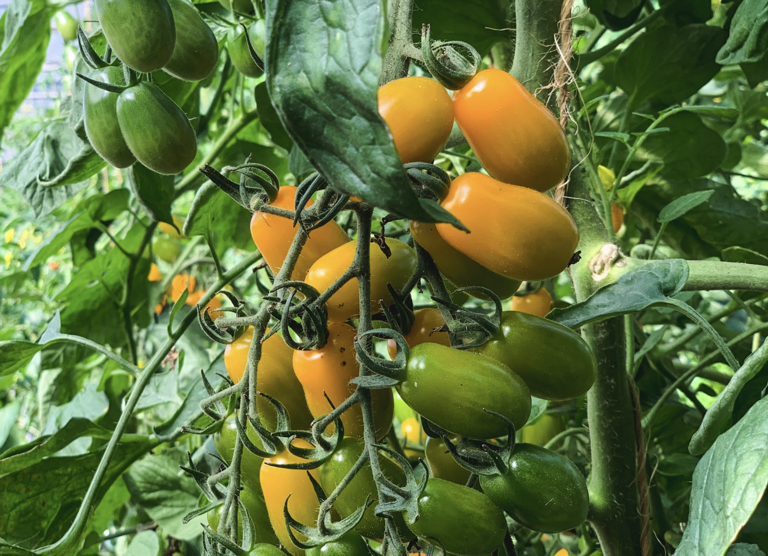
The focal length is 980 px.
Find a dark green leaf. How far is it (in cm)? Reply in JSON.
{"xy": [627, 294], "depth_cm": 35.4}
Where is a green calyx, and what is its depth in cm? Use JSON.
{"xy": [449, 60], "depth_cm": 33.3}
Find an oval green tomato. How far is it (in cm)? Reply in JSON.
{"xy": [463, 392], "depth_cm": 30.5}
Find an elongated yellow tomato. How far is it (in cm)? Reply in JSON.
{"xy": [509, 227], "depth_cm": 31.7}
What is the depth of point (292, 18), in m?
0.256
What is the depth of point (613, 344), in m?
0.412
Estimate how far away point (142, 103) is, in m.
0.346
